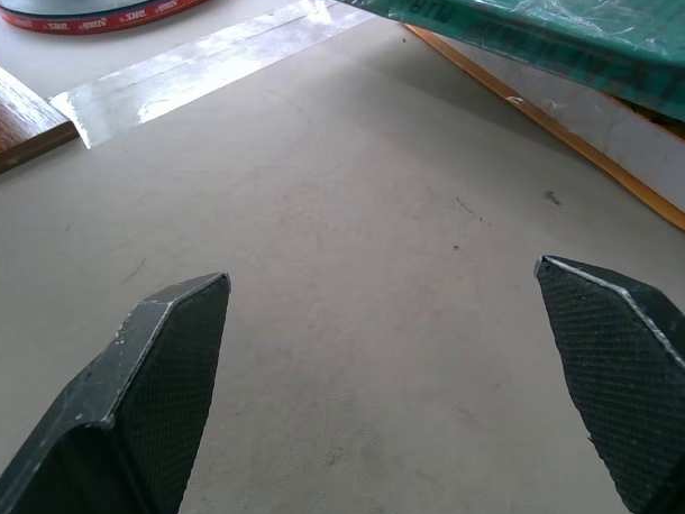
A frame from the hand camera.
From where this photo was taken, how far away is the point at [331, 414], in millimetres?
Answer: 133
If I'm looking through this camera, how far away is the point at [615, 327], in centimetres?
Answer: 7.4
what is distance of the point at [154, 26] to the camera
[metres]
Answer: 0.288
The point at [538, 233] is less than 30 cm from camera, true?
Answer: Yes
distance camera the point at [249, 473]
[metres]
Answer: 0.122
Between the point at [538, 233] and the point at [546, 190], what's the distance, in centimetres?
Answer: 2.8
